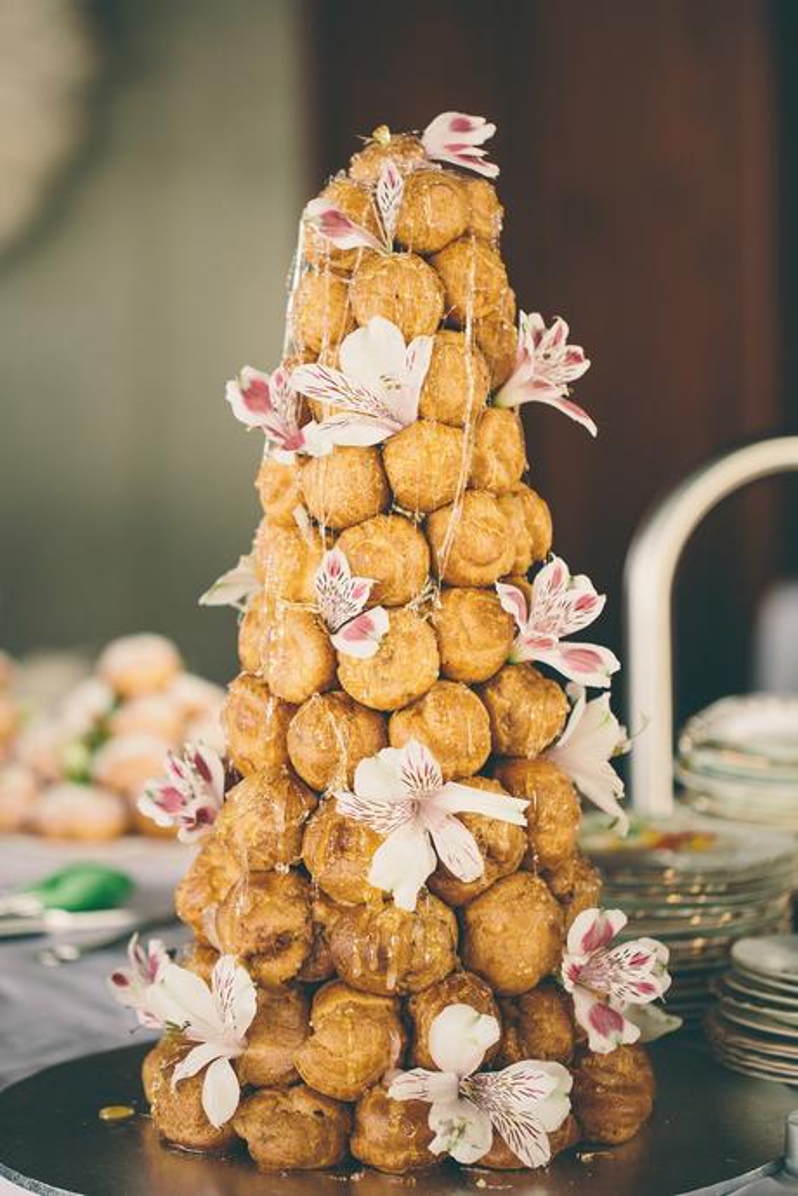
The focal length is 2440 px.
<question>How far are point (760, 900) and the white flower with pink streak @ (418, 819) from each other? [m] Return JSON.</question>
<answer>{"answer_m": 0.330}</answer>
<question>What depth would a depth sensor at the camera report for the croquembouche tower @ (399, 728)? [m] Return JSON.</question>
<answer>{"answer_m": 0.987}</answer>
<question>Now find how far the pink flower petal @ (339, 227) is from the croquembouche tower @ (399, 728). [m] Return JSON.</question>
<answer>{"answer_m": 0.207}</answer>
<question>How far apart are point (342, 853) and point (658, 897) in real space, point to point? [m] Return JSON.</question>
<answer>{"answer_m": 0.287}</answer>
<question>depth from camera for the white flower with pink streak @ (418, 819)
[m] Return JSON.</question>
<answer>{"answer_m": 0.978}</answer>
<question>Which one is closer to the lens, the pink flower petal @ (339, 227) or point (658, 897), in this image? Return JSON.</question>
<answer>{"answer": "pink flower petal @ (339, 227)"}</answer>
<question>What's the camera's distance to point (647, 981)? [m] Return JSON.</question>
<answer>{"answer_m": 1.009}</answer>
